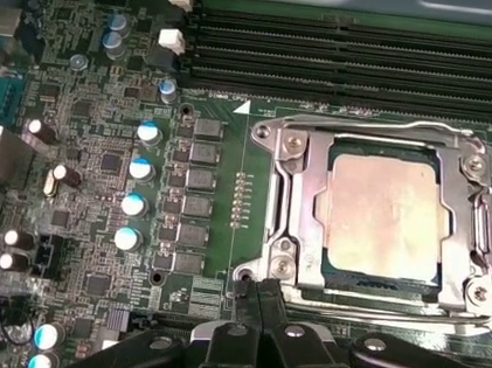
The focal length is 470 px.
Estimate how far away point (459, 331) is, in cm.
16.0
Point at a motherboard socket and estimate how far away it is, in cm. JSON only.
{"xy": [382, 227], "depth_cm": 16.6}
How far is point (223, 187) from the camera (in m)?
0.180
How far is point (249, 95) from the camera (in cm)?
19.4
